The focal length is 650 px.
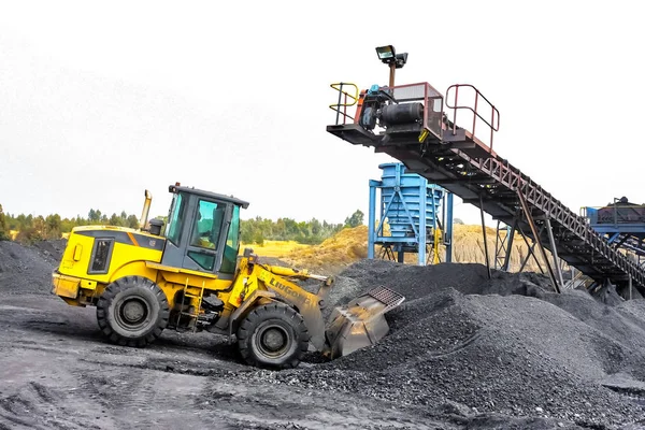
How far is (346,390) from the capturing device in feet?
23.4

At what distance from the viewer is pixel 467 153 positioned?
12617mm

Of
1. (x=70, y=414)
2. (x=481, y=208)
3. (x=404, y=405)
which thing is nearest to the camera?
(x=70, y=414)

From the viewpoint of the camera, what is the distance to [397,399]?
690 centimetres

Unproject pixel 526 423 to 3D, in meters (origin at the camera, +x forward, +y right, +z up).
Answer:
(5.97, 1.87, -1.91)

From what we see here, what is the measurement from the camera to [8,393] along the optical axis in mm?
5848

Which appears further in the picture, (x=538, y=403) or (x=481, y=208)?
(x=481, y=208)

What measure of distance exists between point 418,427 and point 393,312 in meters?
4.35

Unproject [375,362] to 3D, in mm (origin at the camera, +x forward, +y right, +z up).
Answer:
(8586, 702, -1951)

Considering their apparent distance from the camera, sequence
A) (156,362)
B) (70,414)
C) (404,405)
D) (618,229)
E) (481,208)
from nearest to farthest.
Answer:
(70,414) < (404,405) < (156,362) < (481,208) < (618,229)

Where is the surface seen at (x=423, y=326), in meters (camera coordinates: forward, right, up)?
(9.18, 1.42, -1.57)

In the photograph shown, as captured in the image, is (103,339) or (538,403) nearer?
(538,403)

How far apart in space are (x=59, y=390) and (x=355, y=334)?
4.29 meters

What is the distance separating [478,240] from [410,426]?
37.8 metres

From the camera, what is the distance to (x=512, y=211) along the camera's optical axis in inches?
614

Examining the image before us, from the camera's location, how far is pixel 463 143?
1184 centimetres

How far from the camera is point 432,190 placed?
24328 mm

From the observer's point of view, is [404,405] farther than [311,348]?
No

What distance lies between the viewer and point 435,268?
54.4ft

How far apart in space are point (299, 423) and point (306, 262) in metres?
25.5

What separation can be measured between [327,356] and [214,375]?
2.67 metres

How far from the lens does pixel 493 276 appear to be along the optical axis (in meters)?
15.7

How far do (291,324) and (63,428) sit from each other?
4.11 metres
